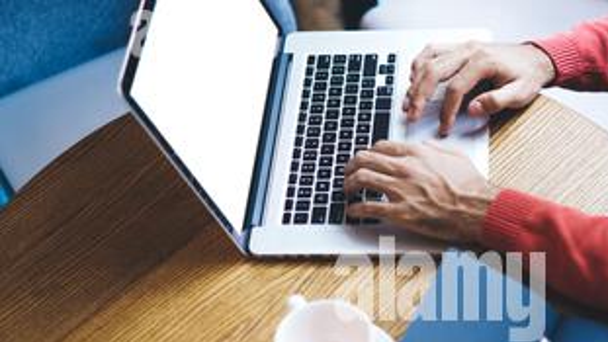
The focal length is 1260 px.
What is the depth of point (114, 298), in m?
1.33
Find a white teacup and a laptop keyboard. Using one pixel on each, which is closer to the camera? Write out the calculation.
White teacup: pixel (323, 335), depth ≈ 122.1 cm
Laptop keyboard: pixel (337, 133), depth ≈ 142.6 cm
Comparison: 122.1 < 142.6
Closer to the camera: white teacup
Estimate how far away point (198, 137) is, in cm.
126.6
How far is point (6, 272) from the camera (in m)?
1.38
